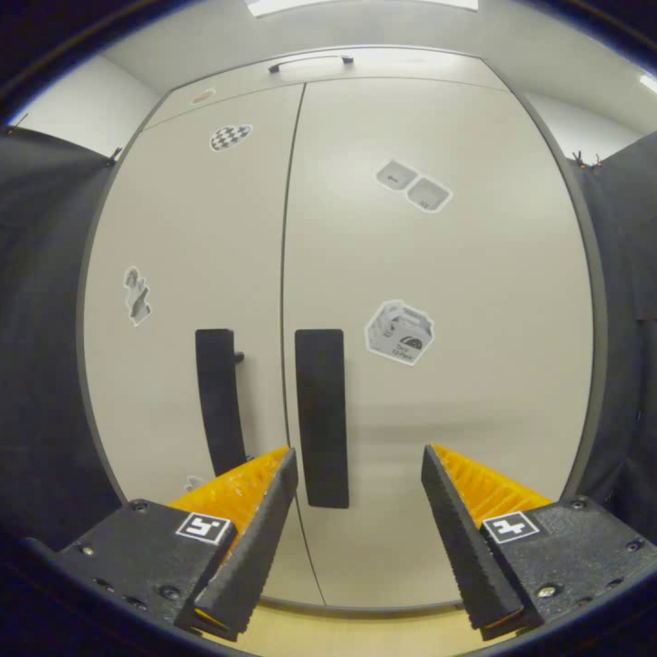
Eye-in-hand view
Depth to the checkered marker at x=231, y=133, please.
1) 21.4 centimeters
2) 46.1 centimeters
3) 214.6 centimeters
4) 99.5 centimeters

1) 21.4 centimeters

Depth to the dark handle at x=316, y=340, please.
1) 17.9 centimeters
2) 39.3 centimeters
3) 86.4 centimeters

1) 17.9 centimeters

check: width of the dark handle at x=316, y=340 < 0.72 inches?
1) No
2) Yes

1) No

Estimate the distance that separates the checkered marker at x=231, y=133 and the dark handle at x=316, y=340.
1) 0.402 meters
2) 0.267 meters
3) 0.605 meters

2) 0.267 meters

